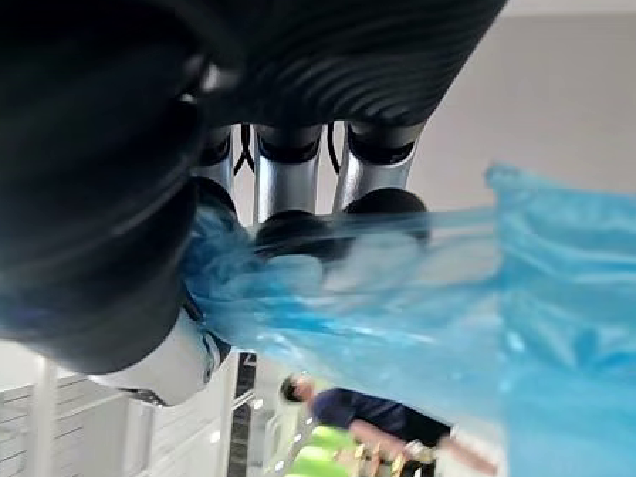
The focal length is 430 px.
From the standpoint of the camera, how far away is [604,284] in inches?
3.46

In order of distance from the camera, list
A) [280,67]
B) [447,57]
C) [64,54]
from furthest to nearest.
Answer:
[447,57] > [280,67] > [64,54]

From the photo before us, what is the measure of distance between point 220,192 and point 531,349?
81 mm

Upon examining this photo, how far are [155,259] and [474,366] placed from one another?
0.071 metres

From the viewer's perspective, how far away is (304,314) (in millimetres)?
98

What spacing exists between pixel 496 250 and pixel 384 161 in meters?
0.043

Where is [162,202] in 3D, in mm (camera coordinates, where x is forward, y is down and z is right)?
(59, -5, -22)

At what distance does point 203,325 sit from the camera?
107mm

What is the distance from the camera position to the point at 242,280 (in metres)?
0.103

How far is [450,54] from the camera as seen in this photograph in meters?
0.093

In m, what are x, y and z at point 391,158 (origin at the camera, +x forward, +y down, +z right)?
(0.126, -0.022, 0.020)

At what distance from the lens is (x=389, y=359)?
99 millimetres

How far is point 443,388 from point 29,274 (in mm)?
84

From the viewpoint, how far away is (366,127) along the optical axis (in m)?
0.114

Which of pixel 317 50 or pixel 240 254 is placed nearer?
pixel 317 50

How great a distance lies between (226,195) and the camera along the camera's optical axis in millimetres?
118

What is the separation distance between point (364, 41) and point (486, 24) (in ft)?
0.074

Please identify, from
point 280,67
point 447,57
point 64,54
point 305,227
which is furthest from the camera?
point 305,227

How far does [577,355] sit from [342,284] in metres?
0.046

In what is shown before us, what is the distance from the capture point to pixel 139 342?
0.076 meters

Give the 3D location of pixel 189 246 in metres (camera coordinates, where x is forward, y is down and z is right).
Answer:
(0.103, 0.002, -0.032)

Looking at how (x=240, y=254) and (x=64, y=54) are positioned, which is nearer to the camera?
(x=64, y=54)

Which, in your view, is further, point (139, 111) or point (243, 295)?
point (243, 295)
